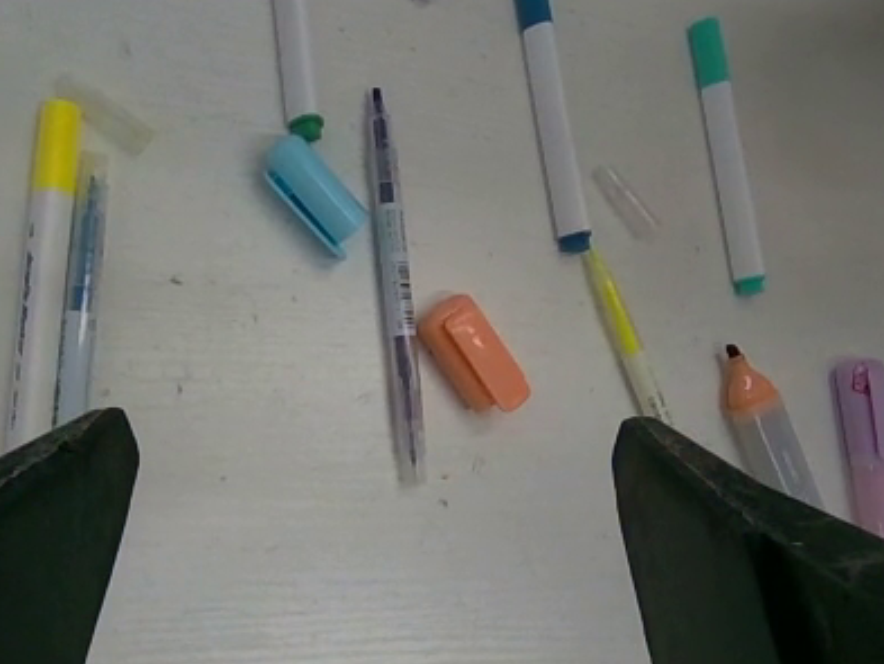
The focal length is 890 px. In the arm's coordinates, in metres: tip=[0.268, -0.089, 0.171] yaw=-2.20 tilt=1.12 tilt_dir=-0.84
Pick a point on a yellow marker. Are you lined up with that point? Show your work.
Yellow marker: pixel (626, 338)
Going straight down, the gripper lands at: (204, 470)
Gap right in the image ≈ 0.162 m
Gap up in the image ≈ 0.055 m
Image right, in the arm's axes = (cos(yaw), sin(yaw)) = (cos(-2.20), sin(-2.20)) = (-0.589, -0.808)
Image up, in the arm's axes = (-sin(yaw), cos(yaw)) = (0.808, -0.589)
Move = gap right · image right + gap up · image up = 0.162 · (-0.589, -0.808) + 0.055 · (0.808, -0.589) = (-0.051, -0.163) m
Target = tip + move = (0.268, -0.089) + (-0.051, -0.163) = (0.217, -0.252) m
Distance to move = √((-0.051)² + (-0.163)²) = 0.171 m
Lined up (within 0.02 m)? 0.171 ≥ 0.02, so no
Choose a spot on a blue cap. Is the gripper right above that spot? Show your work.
Blue cap: pixel (295, 169)
Going straight down, the gripper lands at: (204, 470)
Gap right in the image ≈ 0.022 m
Gap up in the image ≈ 0.099 m
Image right, in the arm's axes = (cos(yaw), sin(yaw)) = (cos(-2.20), sin(-2.20)) = (-0.589, -0.808)
Image up, in the arm's axes = (-sin(yaw), cos(yaw)) = (0.808, -0.589)
Move = gap right · image right + gap up · image up = 0.022 · (-0.589, -0.808) + 0.099 · (0.808, -0.589) = (0.067, -0.076) m
Target = tip + move = (0.268, -0.089) + (0.067, -0.076) = (0.335, -0.165) m
Distance to move = √(0.067² + (-0.076)²) = 0.101 m
Lined up (within 0.02 m)? 0.101 ≥ 0.02, so no
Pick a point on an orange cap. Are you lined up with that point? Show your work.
Orange cap: pixel (455, 332)
Going straight down, the gripper lands at: (204, 470)
Gap right in the image ≈ 0.083 m
Gap up in the image ≈ 0.049 m
Image right, in the arm's axes = (cos(yaw), sin(yaw)) = (cos(-2.20), sin(-2.20)) = (-0.589, -0.808)
Image up, in the arm's axes = (-sin(yaw), cos(yaw)) = (0.808, -0.589)
Move = gap right · image right + gap up · image up = 0.083 · (-0.589, -0.808) + 0.049 · (0.808, -0.589) = (-0.009, -0.096) m
Target = tip + move = (0.268, -0.089) + (-0.009, -0.096) = (0.259, -0.185) m
Distance to move = √((-0.009)² + (-0.096)²) = 0.096 m
Lined up (within 0.02 m)? 0.096 ≥ 0.02, so no
